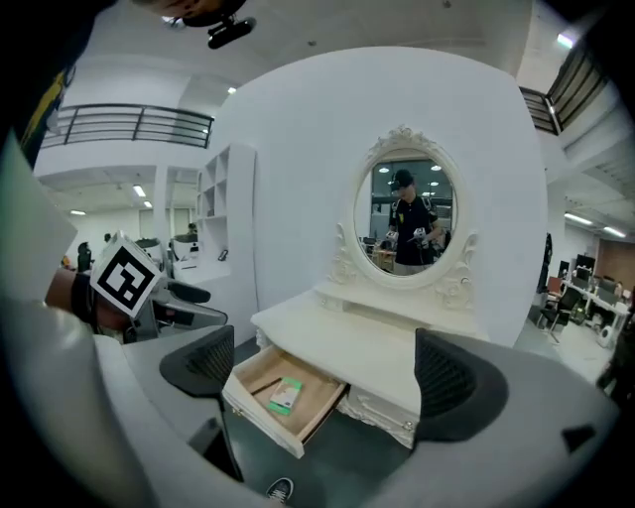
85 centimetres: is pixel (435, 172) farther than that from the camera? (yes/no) No
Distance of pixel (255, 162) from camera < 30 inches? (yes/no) No
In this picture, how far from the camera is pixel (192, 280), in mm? 1030 millimetres
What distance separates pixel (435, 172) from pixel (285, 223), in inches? 38 inches
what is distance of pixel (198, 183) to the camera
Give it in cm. 155 centimetres
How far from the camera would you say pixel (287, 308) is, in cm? 74 centimetres
